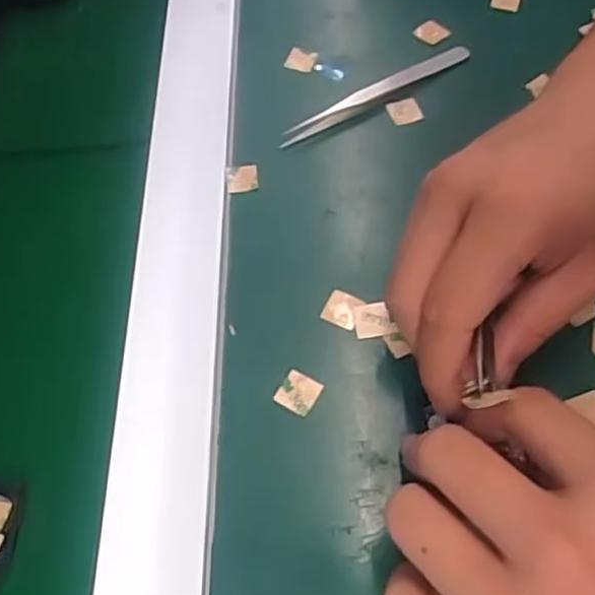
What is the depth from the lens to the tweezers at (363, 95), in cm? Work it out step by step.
Edges: (281, 141), (466, 48)
Real size across the view ≈ 10.9 cm
Size in pixels = √((466 − 281)² + (141 − 48)²) = 207 px
Focal length ≈ 690 px
Distance from the camera = focal length × real size ÷ size in pixels = 690 × 10.9 ÷ 207 = 36.3 cm
